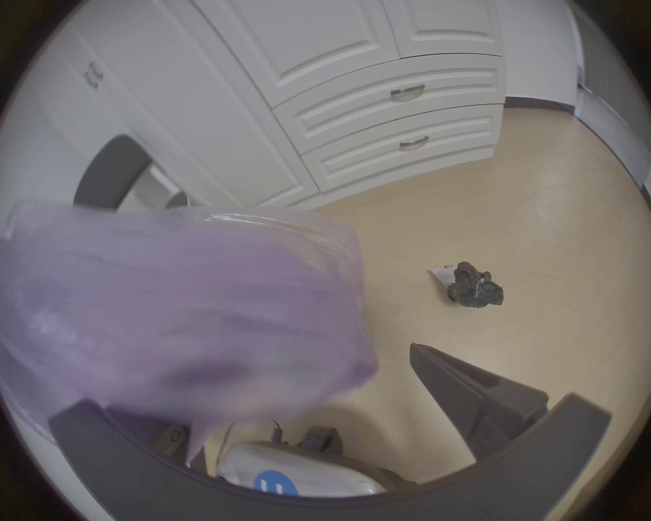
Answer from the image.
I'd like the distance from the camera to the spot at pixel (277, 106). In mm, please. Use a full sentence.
The spot at pixel (277, 106) is at a depth of 401 millimetres.
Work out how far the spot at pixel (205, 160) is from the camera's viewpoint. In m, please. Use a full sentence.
The z-distance from the camera to the spot at pixel (205, 160) is 0.509 metres.
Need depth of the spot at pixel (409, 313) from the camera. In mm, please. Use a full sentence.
The camera is separated from the spot at pixel (409, 313) by 442 millimetres.
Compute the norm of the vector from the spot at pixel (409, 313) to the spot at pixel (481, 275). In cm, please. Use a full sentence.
The distance separating the spot at pixel (409, 313) and the spot at pixel (481, 275) is roughly 21.4 centimetres.
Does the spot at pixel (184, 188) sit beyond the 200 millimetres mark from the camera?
Yes.
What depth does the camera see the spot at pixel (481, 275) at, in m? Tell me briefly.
The spot at pixel (481, 275) sits 0.284 metres from the camera.
